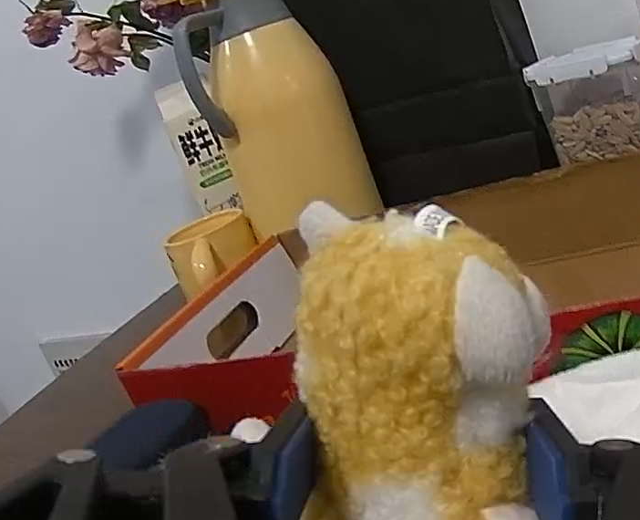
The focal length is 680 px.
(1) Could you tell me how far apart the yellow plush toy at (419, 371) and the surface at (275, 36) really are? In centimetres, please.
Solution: 59.3
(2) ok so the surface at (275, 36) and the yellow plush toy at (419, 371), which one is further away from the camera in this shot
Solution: surface at (275, 36)
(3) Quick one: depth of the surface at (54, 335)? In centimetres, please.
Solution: 145.3
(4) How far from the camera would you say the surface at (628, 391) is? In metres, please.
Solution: 0.240
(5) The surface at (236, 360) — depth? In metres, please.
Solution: 0.347
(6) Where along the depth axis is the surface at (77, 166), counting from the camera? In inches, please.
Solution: 46.8
